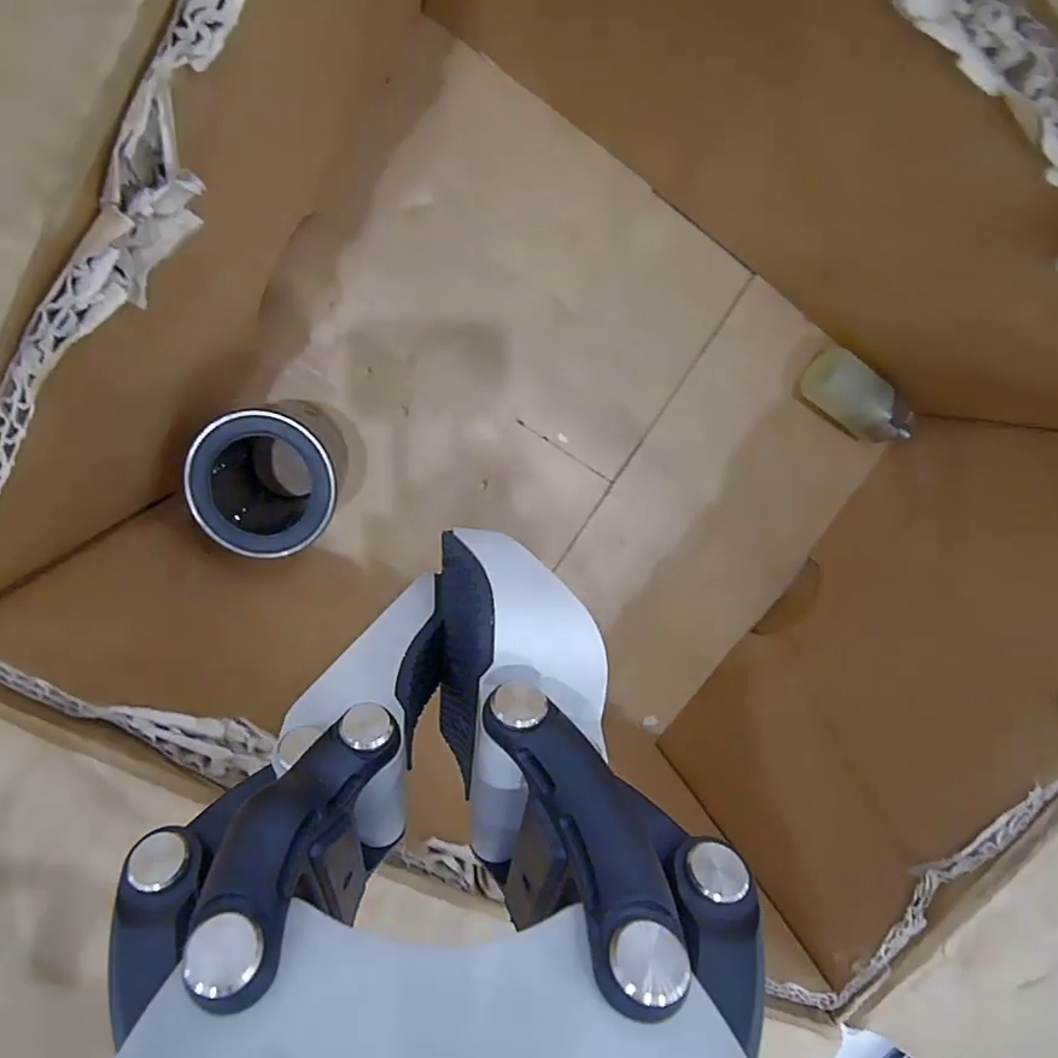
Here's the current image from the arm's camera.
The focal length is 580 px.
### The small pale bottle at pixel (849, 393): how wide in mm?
28 mm

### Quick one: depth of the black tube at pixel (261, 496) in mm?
226 mm

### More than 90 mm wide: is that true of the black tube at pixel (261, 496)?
no

